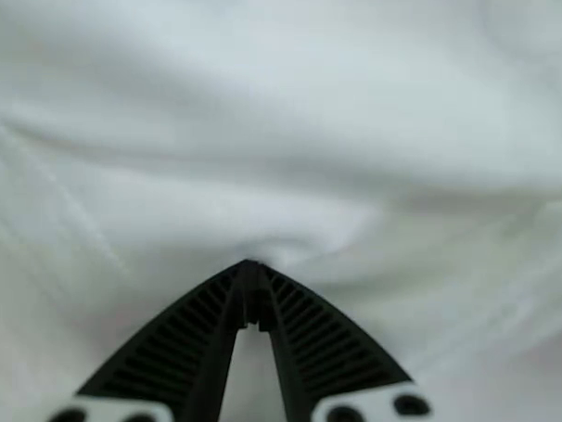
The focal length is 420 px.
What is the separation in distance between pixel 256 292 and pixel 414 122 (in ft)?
0.217

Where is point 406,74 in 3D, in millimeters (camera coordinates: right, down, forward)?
(36, -39, 120)

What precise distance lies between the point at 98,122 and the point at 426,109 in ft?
0.302

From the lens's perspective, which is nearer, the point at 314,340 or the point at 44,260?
the point at 314,340

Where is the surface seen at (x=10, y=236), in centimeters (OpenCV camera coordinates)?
(-8.0, 0.8, 12.4)

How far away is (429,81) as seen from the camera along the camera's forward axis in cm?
12.0

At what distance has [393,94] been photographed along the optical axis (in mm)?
120

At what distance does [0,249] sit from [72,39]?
0.212 ft

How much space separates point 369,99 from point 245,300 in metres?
0.067

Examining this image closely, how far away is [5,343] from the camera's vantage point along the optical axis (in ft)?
0.428

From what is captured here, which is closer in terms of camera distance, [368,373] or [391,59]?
[368,373]

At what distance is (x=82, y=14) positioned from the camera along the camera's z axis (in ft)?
0.339

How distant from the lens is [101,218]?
0.417 ft

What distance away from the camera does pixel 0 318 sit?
128 mm

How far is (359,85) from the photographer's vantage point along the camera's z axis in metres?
0.119

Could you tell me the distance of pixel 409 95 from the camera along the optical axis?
12.0 centimetres

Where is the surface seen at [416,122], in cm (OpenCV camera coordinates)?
(3.9, -2.5, 12.2)

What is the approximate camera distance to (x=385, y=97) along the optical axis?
0.394ft

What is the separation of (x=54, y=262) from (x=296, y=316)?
78mm

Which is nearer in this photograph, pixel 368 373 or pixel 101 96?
pixel 368 373

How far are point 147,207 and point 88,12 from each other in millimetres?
59
